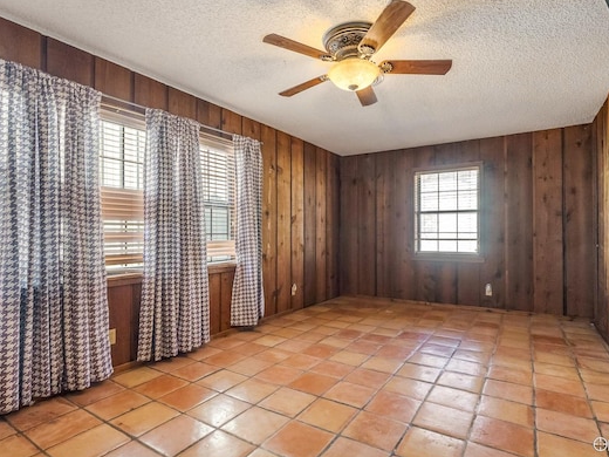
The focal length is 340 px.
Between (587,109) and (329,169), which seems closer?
(587,109)

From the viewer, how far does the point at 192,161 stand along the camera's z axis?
10.0 ft

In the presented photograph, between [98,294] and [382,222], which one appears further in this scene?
[382,222]

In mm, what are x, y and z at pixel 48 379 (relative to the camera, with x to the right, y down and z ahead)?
(-1584, 932, 2137)

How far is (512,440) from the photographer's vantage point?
172cm

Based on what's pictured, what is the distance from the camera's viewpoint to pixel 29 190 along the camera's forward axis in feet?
6.86

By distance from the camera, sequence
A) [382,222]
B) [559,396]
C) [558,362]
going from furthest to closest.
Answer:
[382,222] > [558,362] > [559,396]

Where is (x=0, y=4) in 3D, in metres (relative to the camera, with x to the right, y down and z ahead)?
(-1.71, -1.27, 1.96)

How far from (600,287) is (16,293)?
513cm

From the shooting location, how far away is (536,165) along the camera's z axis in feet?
14.1

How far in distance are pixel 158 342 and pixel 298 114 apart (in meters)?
2.63

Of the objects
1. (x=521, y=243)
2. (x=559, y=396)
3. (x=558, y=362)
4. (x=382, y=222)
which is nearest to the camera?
(x=559, y=396)

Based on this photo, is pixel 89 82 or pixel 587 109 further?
pixel 587 109

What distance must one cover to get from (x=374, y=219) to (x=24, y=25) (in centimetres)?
449

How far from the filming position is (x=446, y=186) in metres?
4.88

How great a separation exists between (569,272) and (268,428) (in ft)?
13.6

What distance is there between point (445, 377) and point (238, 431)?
1528mm

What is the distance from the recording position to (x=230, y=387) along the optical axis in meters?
2.36

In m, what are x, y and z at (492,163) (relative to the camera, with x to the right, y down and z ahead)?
(2.54, -0.88, 4.54)

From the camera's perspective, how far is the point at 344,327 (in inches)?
150

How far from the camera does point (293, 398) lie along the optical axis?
7.17 ft

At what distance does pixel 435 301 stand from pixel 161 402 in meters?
3.95

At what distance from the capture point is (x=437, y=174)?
4932 millimetres
